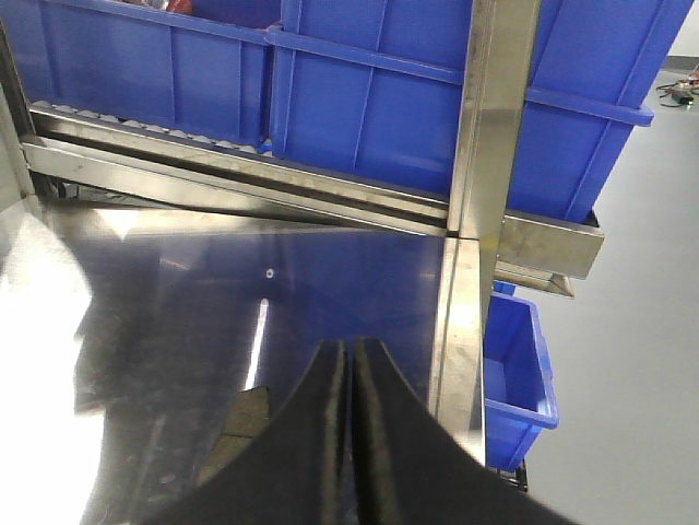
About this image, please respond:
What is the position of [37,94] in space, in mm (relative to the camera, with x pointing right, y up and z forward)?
(-473, 227, 827)

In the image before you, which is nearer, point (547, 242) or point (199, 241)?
point (199, 241)

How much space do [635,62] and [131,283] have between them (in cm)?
59.7

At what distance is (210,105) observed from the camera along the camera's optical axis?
78.1 cm

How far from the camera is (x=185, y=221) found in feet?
2.238

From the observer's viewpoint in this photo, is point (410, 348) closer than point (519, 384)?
Yes

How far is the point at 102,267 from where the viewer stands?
58.9cm

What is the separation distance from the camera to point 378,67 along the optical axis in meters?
0.654

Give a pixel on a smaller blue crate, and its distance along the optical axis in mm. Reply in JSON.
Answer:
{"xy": [519, 372], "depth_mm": 1235}

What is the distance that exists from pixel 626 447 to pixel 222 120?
1.150 metres

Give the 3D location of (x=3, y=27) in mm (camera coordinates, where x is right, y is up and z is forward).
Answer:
(-427, 267, 670)

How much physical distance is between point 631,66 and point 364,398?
64.4cm

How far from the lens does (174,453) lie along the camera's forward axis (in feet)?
1.289

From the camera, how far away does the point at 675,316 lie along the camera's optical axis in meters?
1.688

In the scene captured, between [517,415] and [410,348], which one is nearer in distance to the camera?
[410,348]

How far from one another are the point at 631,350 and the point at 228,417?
1469 mm

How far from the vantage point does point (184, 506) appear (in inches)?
2.40

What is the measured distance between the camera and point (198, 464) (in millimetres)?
386
